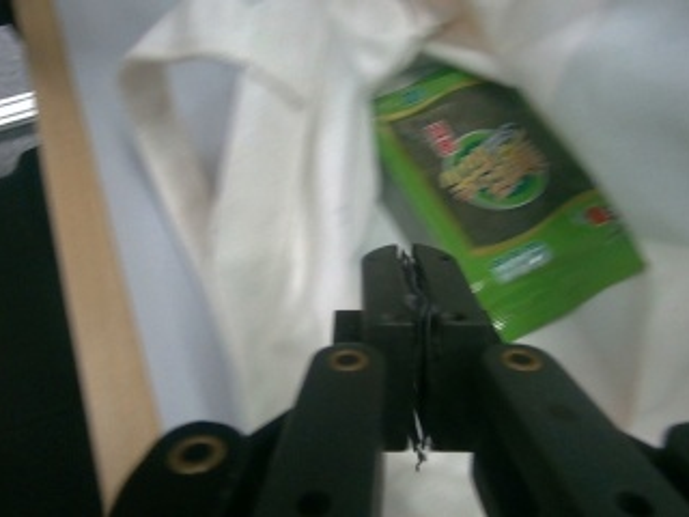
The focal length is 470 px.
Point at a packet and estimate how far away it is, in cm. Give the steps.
Pixel: (507, 201)
Opposite edges: (418, 79), (579, 303)
Span in pixels = sqrt((579 - 418)**2 + (303 - 79)**2) = 276 px
Physical span ~ 14.8 cm
Depth = focal length * physical span / span in pixels = 470 * 14.8 / 276 = 25.2 cm
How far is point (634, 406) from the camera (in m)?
0.20
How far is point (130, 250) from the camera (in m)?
0.25
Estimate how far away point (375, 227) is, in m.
0.24
